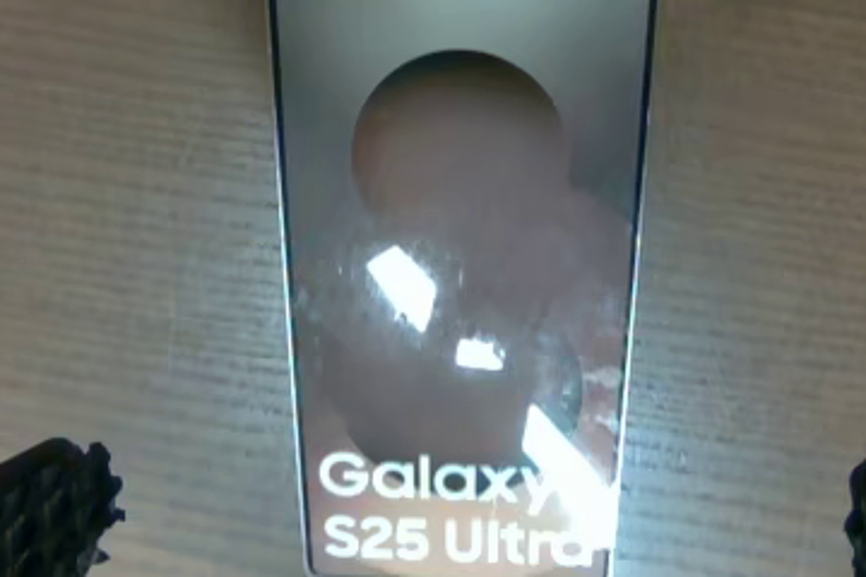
Are the gripper fingertips closer than 5 centimeters to the phone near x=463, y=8?
No.
